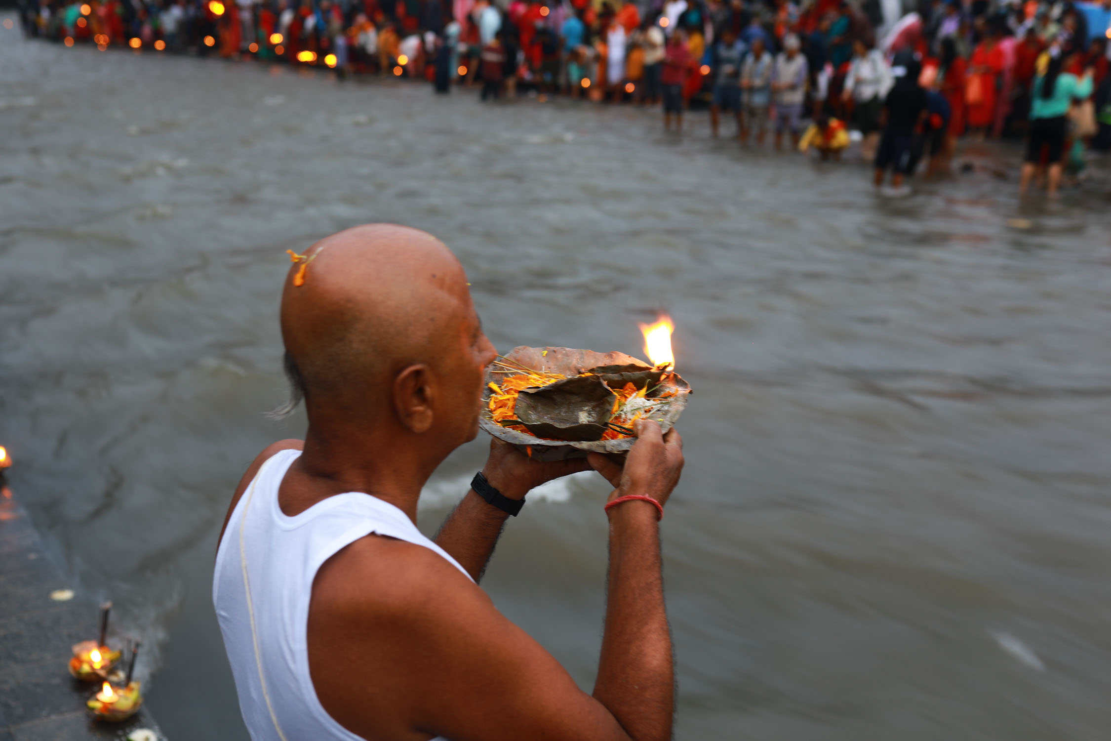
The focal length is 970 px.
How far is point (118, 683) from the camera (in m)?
2.69
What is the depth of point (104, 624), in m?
2.93
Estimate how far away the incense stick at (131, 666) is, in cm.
283.4
